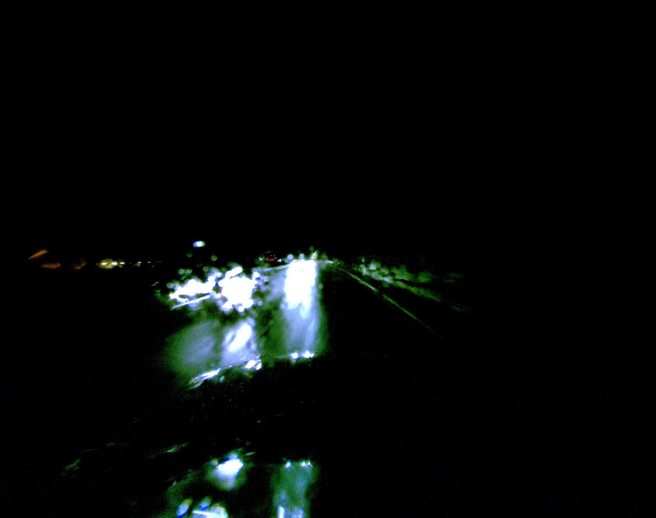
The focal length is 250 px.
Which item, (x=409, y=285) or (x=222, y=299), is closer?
(x=222, y=299)

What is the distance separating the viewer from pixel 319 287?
12922 mm

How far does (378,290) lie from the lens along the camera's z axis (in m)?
11.2

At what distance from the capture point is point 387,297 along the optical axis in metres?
9.33

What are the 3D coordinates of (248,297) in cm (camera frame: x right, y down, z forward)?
(-273, 129, 801)

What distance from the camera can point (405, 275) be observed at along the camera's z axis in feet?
34.4

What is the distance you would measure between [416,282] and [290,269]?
2105 centimetres

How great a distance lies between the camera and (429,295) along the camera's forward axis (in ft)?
24.7

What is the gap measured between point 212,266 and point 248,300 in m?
1.57

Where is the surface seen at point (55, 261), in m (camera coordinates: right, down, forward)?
(-33.87, 0.54, 30.00)

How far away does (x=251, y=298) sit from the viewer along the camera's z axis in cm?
801

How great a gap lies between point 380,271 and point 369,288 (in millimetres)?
3482

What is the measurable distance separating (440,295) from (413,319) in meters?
1.52

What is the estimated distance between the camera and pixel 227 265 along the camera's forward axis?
7.92 m

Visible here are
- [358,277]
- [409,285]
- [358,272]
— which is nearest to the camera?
[409,285]

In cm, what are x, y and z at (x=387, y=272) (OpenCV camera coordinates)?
(292, 79, 1317)

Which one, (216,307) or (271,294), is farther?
(271,294)

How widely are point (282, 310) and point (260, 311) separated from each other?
3.26ft

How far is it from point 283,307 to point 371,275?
1153cm

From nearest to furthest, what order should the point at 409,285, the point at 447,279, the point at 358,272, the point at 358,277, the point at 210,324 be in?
the point at 447,279
the point at 210,324
the point at 409,285
the point at 358,277
the point at 358,272

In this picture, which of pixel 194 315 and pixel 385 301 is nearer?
pixel 194 315

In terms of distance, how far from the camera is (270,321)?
6.14 metres

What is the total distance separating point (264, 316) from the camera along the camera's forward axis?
6.72m
